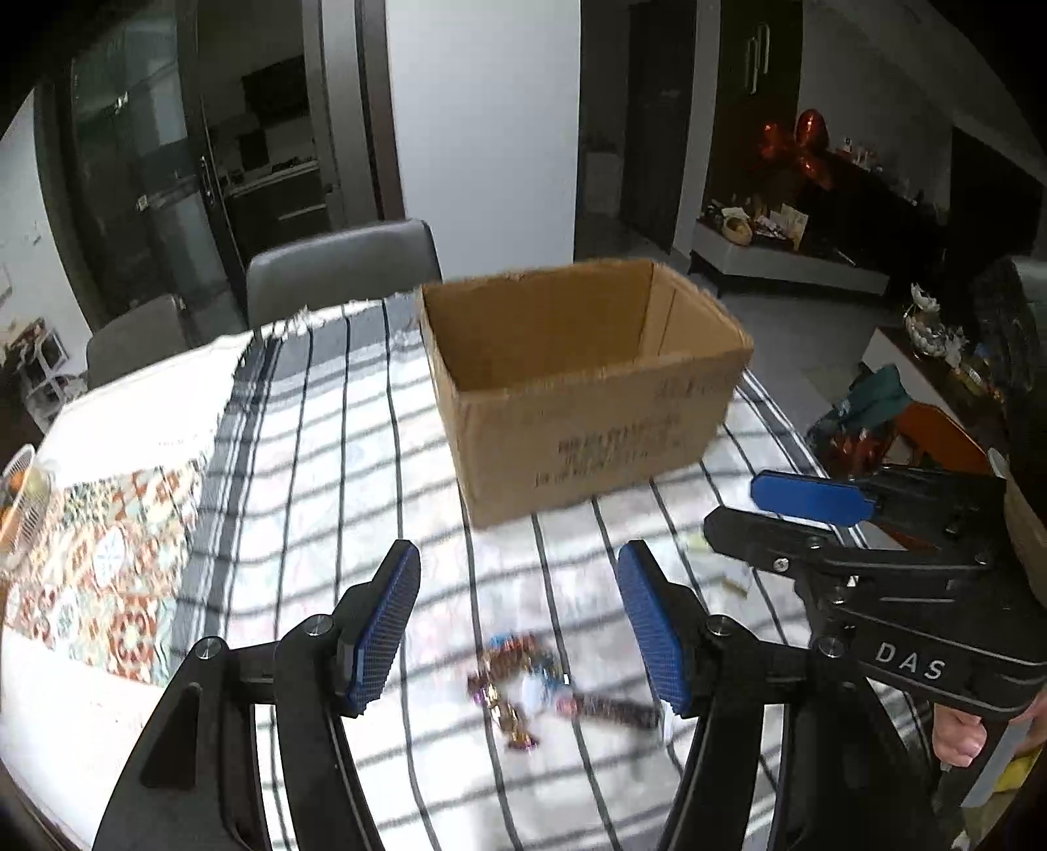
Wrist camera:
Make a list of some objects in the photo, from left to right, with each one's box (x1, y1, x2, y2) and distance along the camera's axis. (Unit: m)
plaid tablecloth: [173, 297, 816, 851]; 0.396 m
gray chair: [247, 219, 442, 329]; 0.616 m
cardboard box: [419, 261, 753, 528]; 0.229 m

